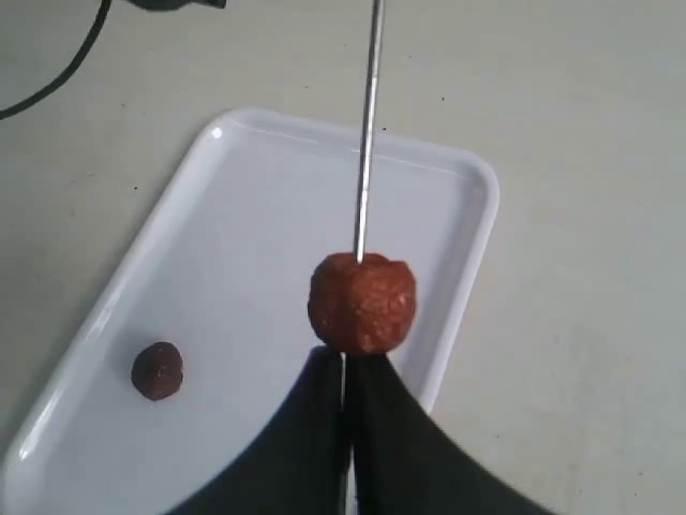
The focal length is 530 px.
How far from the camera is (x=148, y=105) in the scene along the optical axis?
14.95 inches

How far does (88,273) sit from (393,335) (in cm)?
27.7

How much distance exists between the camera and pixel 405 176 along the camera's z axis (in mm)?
302

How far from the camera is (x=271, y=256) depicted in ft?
0.980

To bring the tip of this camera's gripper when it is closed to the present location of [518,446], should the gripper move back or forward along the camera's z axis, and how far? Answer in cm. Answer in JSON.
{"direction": "forward", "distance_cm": 11.0}

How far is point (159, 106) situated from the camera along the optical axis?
37.7cm

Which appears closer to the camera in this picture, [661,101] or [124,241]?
[661,101]

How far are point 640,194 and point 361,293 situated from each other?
227mm

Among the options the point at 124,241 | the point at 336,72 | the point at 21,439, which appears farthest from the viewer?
the point at 336,72

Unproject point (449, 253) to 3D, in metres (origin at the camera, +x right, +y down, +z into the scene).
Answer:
(0.056, 0.009, 0.275)

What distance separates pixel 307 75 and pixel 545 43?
5.96 inches

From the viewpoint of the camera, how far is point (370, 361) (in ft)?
0.344

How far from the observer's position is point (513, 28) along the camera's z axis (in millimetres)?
337

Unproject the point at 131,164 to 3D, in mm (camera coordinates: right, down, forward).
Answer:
(-141, -49, 357)

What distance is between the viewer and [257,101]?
35.8 cm

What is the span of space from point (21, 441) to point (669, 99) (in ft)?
1.269

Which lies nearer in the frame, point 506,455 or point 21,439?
point 506,455

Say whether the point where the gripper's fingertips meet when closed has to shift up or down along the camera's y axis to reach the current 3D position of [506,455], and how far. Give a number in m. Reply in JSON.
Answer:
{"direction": "down", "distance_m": 0.060}

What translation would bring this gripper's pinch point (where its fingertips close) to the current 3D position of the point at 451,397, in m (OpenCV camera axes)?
(0.049, 0.040, 0.124)

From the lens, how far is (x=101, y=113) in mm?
388

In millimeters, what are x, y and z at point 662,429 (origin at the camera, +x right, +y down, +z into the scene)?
(133, 80, 220)

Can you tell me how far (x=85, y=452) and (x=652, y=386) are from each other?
271 millimetres

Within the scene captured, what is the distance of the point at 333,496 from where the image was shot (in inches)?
2.58

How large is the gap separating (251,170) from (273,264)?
69mm

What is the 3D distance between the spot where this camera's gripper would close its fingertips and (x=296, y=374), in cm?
15.1

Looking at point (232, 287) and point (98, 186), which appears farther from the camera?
point (98, 186)

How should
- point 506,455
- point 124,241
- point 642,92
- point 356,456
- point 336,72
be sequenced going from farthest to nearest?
1. point 336,72
2. point 124,241
3. point 642,92
4. point 506,455
5. point 356,456
